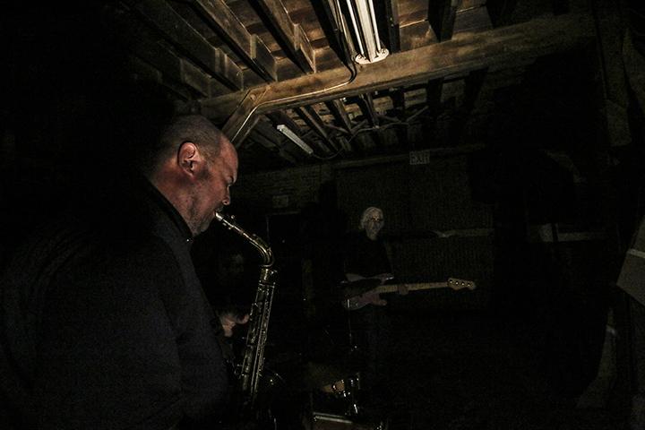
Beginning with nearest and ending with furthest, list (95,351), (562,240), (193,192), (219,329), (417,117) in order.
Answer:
(95,351), (193,192), (219,329), (562,240), (417,117)

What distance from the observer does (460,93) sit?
5.35 m

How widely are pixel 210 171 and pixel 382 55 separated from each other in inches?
103

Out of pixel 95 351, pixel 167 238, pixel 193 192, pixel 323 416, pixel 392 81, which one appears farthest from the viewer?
pixel 392 81

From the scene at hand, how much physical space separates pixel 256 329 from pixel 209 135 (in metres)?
2.09

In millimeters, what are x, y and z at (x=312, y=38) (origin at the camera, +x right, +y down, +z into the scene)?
(-134, -2288, 3732)

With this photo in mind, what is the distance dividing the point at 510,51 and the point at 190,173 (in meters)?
3.78

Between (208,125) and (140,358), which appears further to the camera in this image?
(208,125)

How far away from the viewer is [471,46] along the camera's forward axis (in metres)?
3.44

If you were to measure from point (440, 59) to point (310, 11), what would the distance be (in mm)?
1651

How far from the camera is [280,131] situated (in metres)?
5.83

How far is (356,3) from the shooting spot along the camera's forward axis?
255cm

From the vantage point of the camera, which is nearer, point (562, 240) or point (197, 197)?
point (197, 197)

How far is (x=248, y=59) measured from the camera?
3.52 metres

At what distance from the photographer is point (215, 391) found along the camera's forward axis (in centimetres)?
139

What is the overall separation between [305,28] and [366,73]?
3.11 ft

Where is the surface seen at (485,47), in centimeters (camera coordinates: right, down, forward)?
(192, -197, 339)

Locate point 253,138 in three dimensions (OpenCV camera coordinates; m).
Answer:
(-1.60, -1.77, 6.62)

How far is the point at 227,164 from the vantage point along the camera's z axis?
5.95 feet

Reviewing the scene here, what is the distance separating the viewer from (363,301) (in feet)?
14.3

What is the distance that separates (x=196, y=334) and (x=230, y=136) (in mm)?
3246

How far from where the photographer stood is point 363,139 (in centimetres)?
757

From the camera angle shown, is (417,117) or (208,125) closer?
(208,125)
